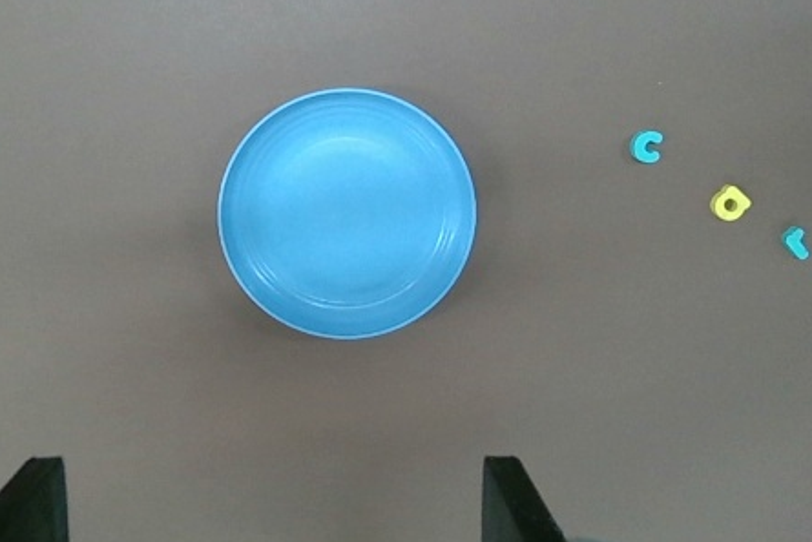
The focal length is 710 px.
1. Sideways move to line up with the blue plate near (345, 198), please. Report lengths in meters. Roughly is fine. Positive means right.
+0.03
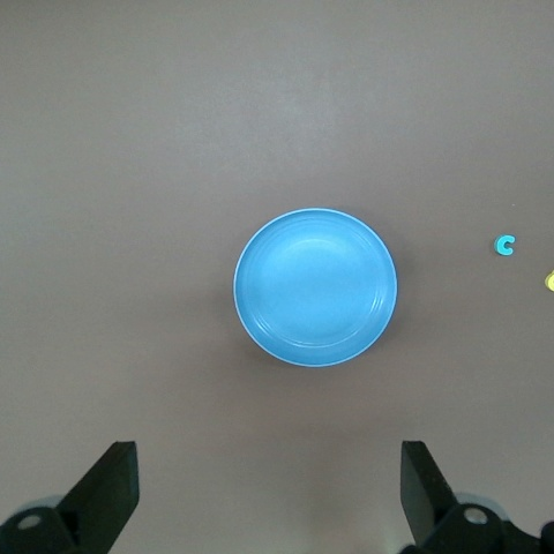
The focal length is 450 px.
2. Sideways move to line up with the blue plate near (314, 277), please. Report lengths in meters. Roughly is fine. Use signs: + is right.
+0.03
